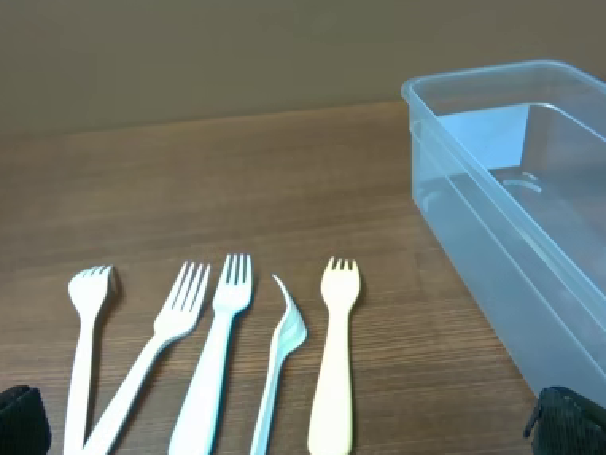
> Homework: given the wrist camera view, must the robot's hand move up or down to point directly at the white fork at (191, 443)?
down
